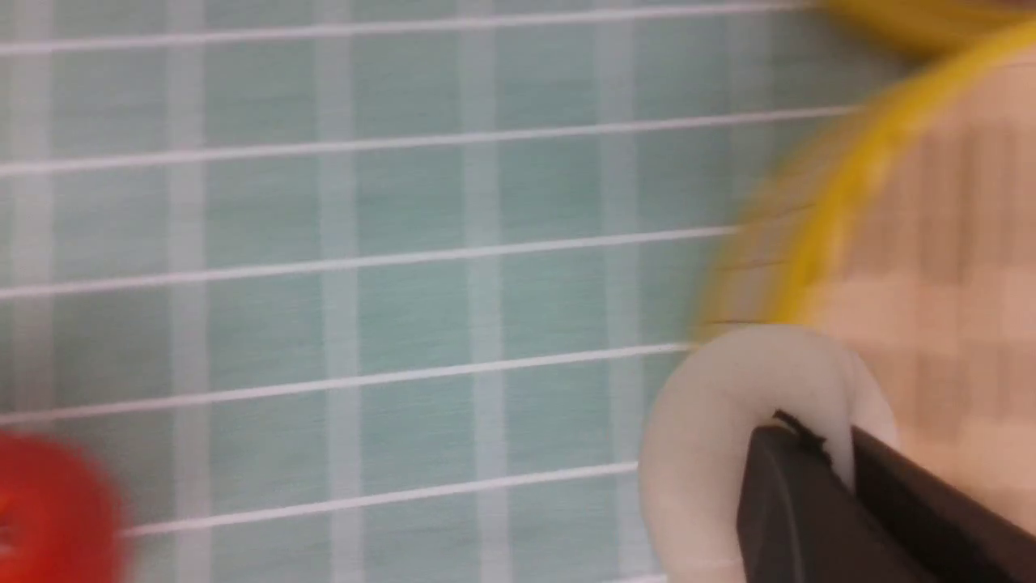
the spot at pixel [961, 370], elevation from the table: 33 millimetres.
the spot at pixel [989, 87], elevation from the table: 35 millimetres.
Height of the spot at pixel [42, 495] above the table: 55 millimetres.
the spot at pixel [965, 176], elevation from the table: 33 millimetres.
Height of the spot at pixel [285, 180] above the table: 0 millimetres.
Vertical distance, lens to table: 249 millimetres.
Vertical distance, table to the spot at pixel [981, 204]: 33 millimetres.
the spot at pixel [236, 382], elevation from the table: 0 millimetres.
